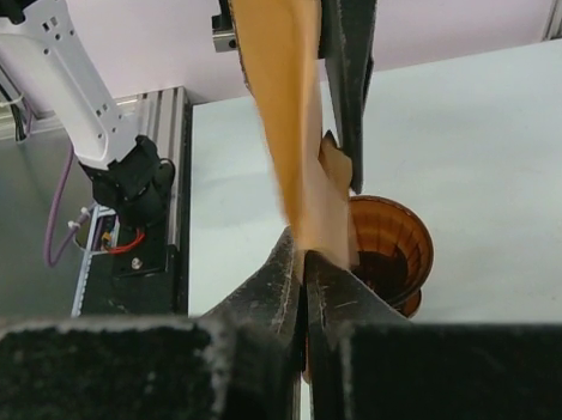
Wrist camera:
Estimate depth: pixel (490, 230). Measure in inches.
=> 23.2 inches
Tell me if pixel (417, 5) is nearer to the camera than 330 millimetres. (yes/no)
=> no
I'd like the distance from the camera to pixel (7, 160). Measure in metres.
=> 0.839 metres
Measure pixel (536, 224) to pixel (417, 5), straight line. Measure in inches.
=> 17.3 inches
